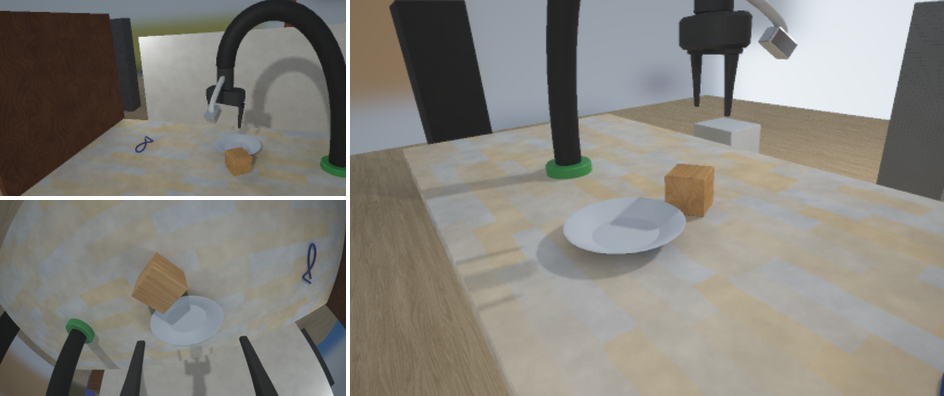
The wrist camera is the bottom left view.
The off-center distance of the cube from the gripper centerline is 0.034m left.
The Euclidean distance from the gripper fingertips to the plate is 0.198m.
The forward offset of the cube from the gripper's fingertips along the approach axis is 0.090m.
